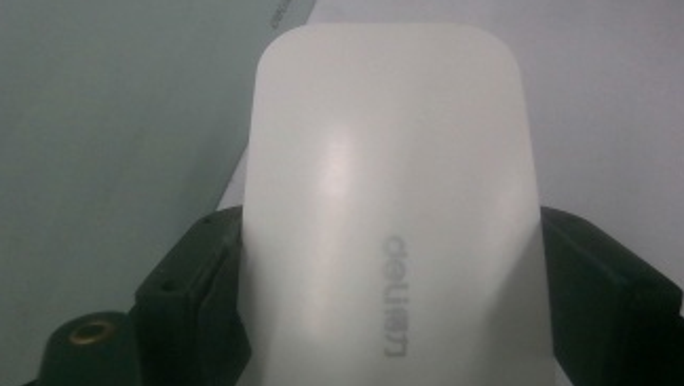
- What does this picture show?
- A smooth white object with rounded corners and grey lettering sits between the two dark fingers of a gripper, above a pale surface.
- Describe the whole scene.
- A white, slightly shiny object with rounded corners fills the middle of the view, with grey "deli" branding running along it. Dark gripper fingers are on its left and right sides. Behind it, the background is split between a grey-green area on the left and a paler, whitish area on the right.
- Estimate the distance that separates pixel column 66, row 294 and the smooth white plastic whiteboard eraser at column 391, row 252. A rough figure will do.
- Around 9 cm, point to point.
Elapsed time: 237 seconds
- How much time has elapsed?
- 237 seconds
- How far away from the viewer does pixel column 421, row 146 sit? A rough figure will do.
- Roughly 9 cm.
